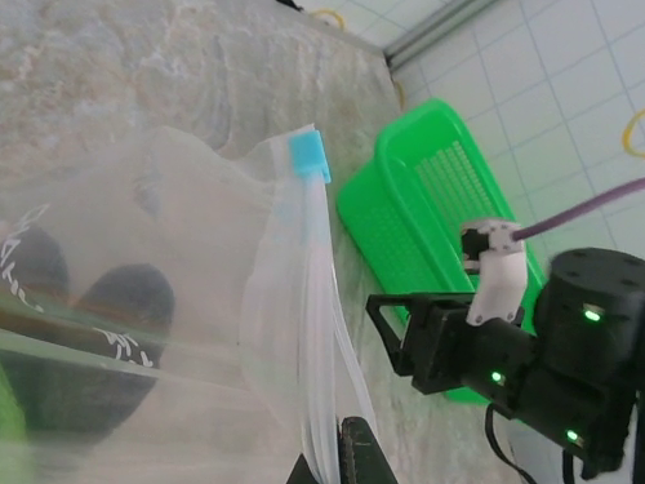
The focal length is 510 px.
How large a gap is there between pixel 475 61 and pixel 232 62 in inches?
16.81

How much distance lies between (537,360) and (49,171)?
34.9 centimetres

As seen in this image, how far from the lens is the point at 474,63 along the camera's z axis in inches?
31.27

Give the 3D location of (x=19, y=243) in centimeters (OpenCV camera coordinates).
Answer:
(-18.8, 0.1, 31.7)

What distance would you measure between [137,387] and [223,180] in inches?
7.50

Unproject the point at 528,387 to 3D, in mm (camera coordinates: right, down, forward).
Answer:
(130, 92, 311)

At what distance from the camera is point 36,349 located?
0.982ft

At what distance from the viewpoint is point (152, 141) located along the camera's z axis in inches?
16.60

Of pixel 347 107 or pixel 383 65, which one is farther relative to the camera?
pixel 383 65

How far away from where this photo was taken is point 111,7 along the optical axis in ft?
1.47

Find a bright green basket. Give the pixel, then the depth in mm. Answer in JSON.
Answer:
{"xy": [426, 209], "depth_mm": 725}

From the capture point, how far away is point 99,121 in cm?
39.9

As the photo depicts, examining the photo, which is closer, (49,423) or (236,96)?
(49,423)

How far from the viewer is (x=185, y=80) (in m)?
0.48

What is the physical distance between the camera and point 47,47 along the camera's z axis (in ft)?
1.28

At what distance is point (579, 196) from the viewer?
0.70 metres

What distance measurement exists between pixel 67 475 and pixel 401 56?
0.77 metres

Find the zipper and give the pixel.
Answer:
[310, 301]

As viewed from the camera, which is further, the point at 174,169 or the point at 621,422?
the point at 174,169
